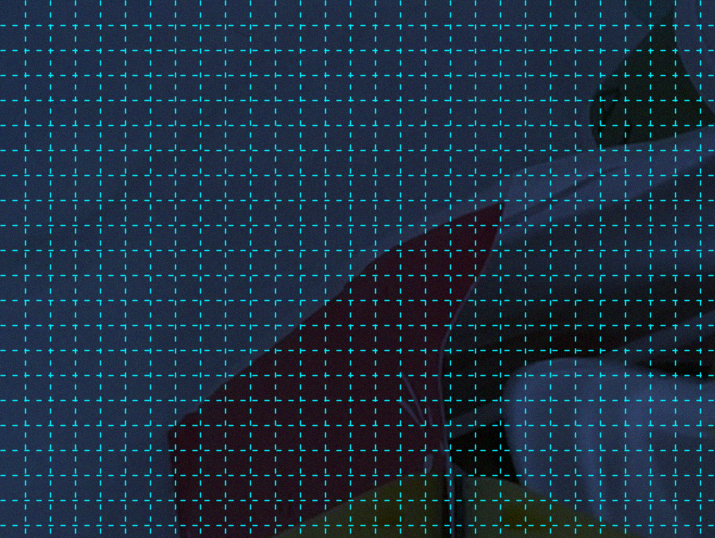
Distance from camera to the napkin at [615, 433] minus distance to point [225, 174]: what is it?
-0.214 m
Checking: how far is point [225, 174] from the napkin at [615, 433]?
0.247 m
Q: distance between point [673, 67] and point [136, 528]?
0.288 m
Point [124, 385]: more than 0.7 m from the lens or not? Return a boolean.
False
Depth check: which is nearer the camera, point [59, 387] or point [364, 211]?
Point [59, 387]
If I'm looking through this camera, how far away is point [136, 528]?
0.304 m
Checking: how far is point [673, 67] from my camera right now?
0.336 m
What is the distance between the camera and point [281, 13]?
0.381 m
